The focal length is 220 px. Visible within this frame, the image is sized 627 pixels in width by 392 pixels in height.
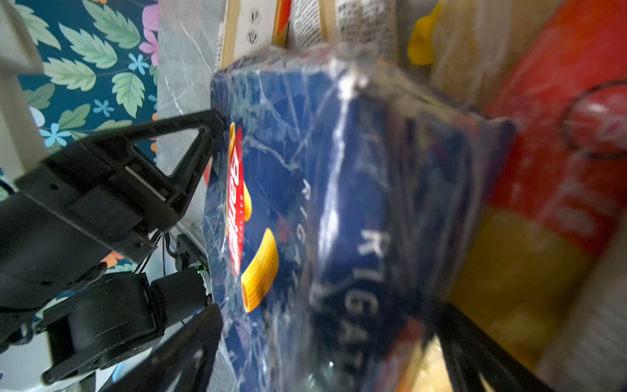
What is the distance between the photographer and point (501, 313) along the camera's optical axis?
85 millimetres

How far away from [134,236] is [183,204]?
1.21 inches

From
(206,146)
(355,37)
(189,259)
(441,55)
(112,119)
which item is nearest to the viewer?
(441,55)

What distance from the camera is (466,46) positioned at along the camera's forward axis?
101 millimetres

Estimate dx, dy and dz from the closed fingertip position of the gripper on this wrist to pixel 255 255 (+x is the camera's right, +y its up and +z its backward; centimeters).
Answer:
(-3.2, 2.2, -0.5)

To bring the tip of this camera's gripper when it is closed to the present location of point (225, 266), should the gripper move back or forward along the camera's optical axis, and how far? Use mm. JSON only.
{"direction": "forward", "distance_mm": 45}

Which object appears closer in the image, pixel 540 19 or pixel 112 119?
pixel 540 19

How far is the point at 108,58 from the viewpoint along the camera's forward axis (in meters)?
0.402

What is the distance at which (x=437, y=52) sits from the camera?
4.65 inches

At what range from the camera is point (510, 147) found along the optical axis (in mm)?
79

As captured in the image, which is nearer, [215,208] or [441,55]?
[441,55]

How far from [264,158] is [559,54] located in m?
0.108

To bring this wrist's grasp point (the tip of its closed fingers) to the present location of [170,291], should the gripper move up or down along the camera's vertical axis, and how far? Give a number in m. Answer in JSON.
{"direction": "down", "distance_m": 0.075}

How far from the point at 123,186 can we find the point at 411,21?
0.203 metres

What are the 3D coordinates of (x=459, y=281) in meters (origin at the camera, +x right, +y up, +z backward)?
(0.056, -0.037, -0.093)

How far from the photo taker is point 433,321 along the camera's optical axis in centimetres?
7.7

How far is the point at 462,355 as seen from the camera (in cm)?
7.7

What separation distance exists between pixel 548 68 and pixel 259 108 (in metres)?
0.107

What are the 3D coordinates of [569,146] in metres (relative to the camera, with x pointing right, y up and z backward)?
(0.075, 0.012, -0.068)

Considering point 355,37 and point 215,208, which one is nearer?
point 355,37

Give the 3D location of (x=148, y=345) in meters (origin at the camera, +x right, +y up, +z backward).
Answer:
(-0.202, -0.164, -0.245)

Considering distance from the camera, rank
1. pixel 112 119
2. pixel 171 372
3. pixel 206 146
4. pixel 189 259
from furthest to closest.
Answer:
1. pixel 112 119
2. pixel 189 259
3. pixel 206 146
4. pixel 171 372

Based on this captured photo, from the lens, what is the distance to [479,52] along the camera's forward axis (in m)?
0.098

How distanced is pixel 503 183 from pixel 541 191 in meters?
0.011

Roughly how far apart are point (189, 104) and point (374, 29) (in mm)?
315

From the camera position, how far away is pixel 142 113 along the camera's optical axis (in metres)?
0.463

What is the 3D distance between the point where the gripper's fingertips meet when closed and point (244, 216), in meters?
0.059
